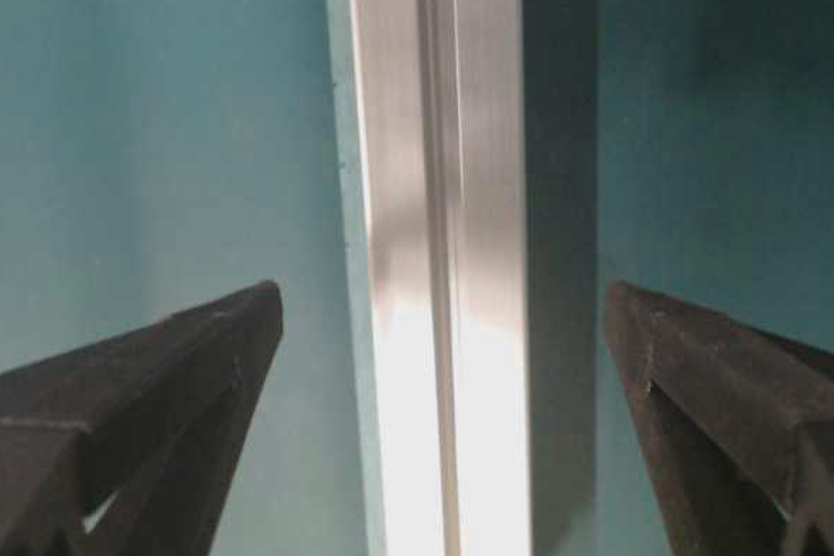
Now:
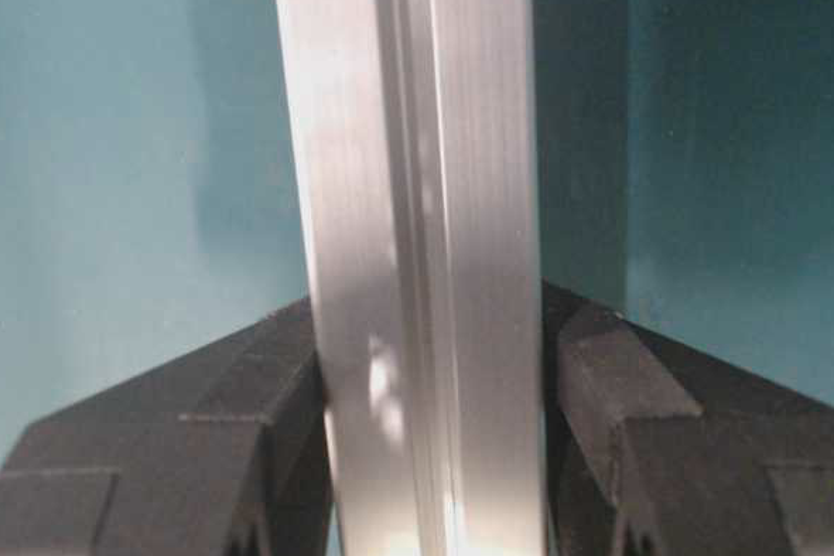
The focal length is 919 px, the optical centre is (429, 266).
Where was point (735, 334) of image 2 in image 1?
[673, 277]
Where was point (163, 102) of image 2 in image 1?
[234, 85]
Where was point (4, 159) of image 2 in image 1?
[108, 126]
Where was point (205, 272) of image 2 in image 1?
[260, 219]
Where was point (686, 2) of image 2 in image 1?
[634, 17]
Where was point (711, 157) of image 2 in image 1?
[653, 136]
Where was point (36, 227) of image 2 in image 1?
[129, 180]
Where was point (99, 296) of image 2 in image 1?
[175, 237]
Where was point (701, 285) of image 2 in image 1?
[646, 237]
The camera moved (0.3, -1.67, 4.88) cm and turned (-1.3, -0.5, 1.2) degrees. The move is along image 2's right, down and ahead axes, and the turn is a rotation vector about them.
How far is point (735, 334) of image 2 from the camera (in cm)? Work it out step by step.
Match in image 1: (673, 277)
Lens distortion: small
Without the rotation = (673, 277) rotated by (1.3, 0.5, -1.2) degrees = (682, 251)
Shift in y = 251 - 334 = -83 px
Pixels from centre = 251 - 266 = -15 px
Depth = (focal length * move down - pixels from centre * move ahead) / shift = (919 * (-1.67) - (-15) * 4.88) / (-83) = (-1534.73 - (-73.2)) / (-83) = -1461.53 / (-83) = 17.6 cm
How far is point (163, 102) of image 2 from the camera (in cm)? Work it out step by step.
Match in image 1: (234, 85)
Lens distortion: small
Without the rotation = (234, 85) rotated by (1.3, 0.5, -1.2) degrees = (237, 68)
Shift in x = 237 - 163 = 74 px
Pixels from centre = 237 - 429 = -192 px
Depth = (focal length * move right - pixels from centre * move ahead) / shift = (919 * 0.3 - (-192) * 4.88) / 74 = (275.7 - (-936.96)) / 74 = 1212.66 / 74 = 16.4 cm
